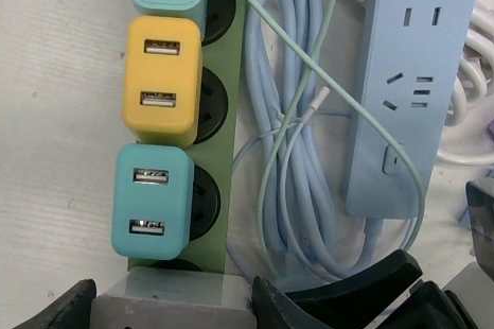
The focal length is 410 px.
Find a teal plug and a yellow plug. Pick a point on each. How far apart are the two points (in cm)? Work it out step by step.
Teal plug: at (154, 174), depth ~ 14.2 cm
Yellow plug: at (163, 61), depth ~ 14.0 cm
Difference in the image plane ~ 3.8 cm
Depth difference = 14.2 - 14.0 = 0.2 cm
Straight-line distance = sqrt(difference in the image plane**2 + depth difference**2) = sqrt(3.8**2 + 0.2**2) = 3.8 cm
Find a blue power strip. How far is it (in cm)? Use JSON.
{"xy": [420, 5], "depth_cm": 18.8}
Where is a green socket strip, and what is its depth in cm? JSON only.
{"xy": [222, 55], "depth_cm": 17.8}
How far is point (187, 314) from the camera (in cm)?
12.1
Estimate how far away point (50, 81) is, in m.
0.235
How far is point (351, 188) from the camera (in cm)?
23.3
